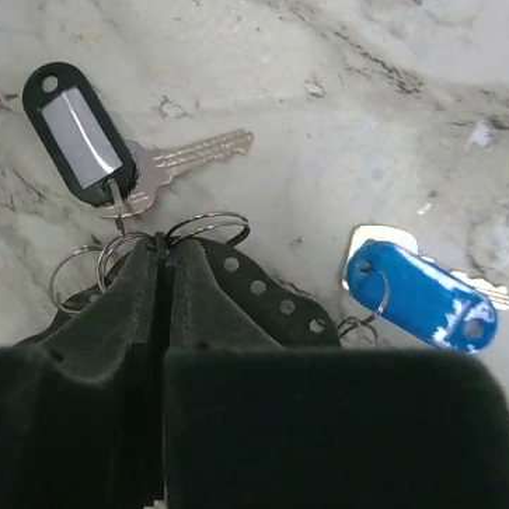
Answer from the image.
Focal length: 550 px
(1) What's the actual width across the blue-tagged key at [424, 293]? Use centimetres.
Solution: About 2.2 cm
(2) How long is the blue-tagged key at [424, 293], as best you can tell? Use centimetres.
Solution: About 5.0 cm
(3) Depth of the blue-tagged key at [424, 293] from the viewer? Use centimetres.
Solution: About 16.7 cm
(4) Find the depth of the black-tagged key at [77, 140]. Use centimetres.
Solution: About 17.3 cm
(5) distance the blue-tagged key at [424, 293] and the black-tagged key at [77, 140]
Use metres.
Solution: About 0.117 m
